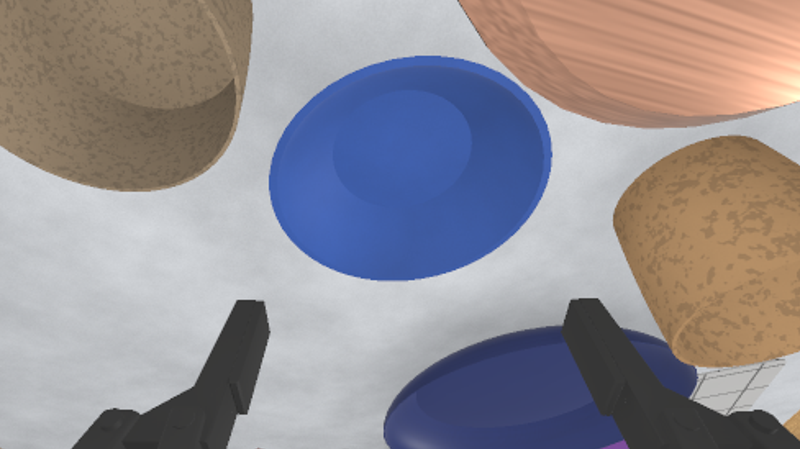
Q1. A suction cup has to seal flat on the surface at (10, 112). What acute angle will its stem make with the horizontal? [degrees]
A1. 1

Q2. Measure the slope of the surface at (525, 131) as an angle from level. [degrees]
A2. 55

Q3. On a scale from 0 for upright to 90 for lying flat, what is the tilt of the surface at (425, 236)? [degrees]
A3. 43

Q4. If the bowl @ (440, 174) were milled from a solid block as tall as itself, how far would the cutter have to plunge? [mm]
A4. 25

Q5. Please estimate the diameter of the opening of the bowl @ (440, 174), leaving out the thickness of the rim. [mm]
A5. 100

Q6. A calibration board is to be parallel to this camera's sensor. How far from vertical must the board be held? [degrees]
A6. 45

